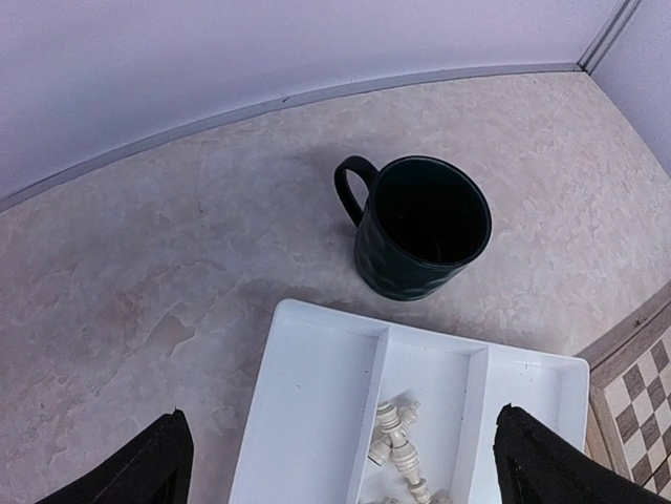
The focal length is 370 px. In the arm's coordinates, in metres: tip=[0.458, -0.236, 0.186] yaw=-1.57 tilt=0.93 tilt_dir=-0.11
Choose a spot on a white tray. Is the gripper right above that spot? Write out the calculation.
White tray: pixel (331, 362)
Spot straight below the gripper: (306, 431)
Gap right in the picture ≈ 0.018 m
Gap up in the picture ≈ 0.052 m
Picture right, in the arm's axes = (cos(yaw), sin(yaw)) = (cos(-1.57), sin(-1.57)) = (0.001, -1.000)
Picture up, in the arm's axes = (-sin(yaw), cos(yaw)) = (1.000, 0.001)
Move = gap right × picture right + gap up × picture up = 0.018 × (0.001, -1.000) + 0.052 × (1.000, 0.001) = (0.052, -0.018) m
New position = tip + move = (0.458, -0.236) + (0.052, -0.018) = (0.510, -0.254) m
Length of the move = √(0.052² + (-0.018)²) = 0.055 m
Lined up (within 0.02 m)? 0.055 ≥ 0.02, so no
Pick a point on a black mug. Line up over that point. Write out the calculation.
Black mug: pixel (425, 219)
Spot straight below the gripper: (306, 431)
Gap right in the picture ≈ 0.094 m
Gap up in the picture ≈ 0.164 m
Picture right, in the arm's axes = (cos(yaw), sin(yaw)) = (cos(-1.57), sin(-1.57)) = (0.001, -1.000)
Picture up, in the arm's axes = (-sin(yaw), cos(yaw)) = (1.000, 0.001)
Move = gap right × picture right + gap up × picture up = 0.094 × (0.001, -1.000) + 0.164 × (1.000, 0.001) = (0.164, -0.094) m
New position = tip + move = (0.458, -0.236) + (0.164, -0.094) = (0.622, -0.330) m
Length of the move = √(0.164² + (-0.094)²) = 0.189 m
Lined up before the move (within 0.02 m)? 0.189 ≥ 0.02, so no
